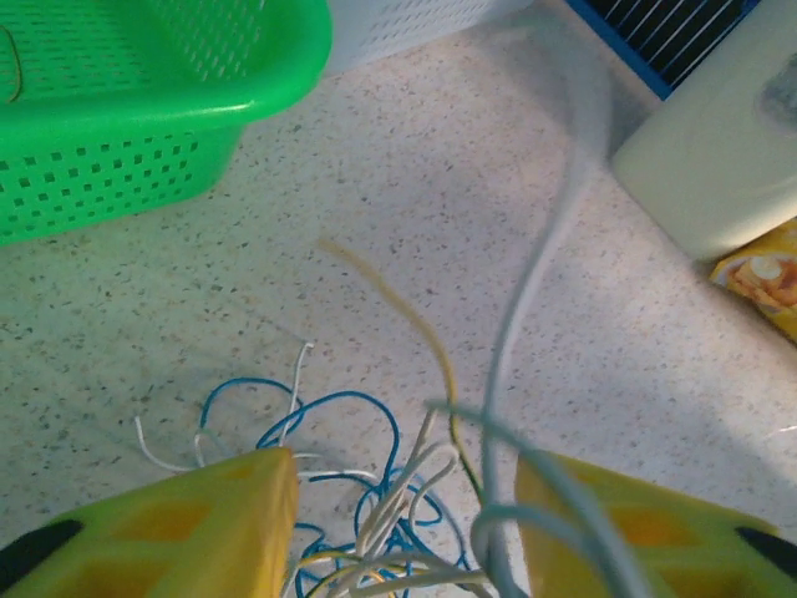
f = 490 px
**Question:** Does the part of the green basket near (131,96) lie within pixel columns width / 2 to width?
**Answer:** no

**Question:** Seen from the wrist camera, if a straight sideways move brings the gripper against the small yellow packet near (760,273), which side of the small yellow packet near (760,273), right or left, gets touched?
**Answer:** left

